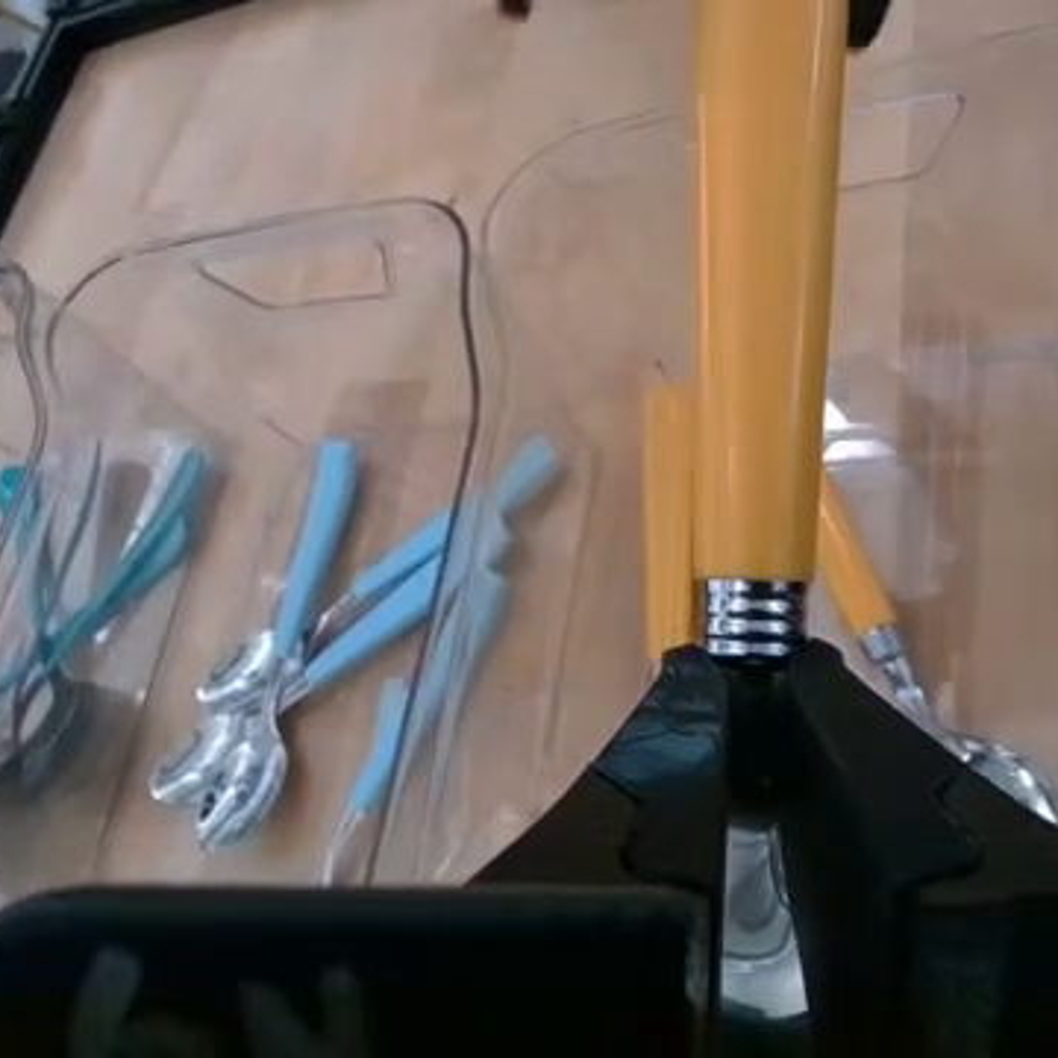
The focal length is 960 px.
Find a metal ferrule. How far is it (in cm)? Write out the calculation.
Position in the image: (759, 612)
Edges: (703, 620), (803, 620)
Span in the image = 803 - 703 = 100 px
Physical span ~ 1.1 cm
Distance = focal length * physical span / span in the image = 960 * 1.1 / 100 = 10.6 cm
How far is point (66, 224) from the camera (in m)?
0.56
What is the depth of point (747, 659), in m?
0.10
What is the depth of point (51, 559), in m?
0.44
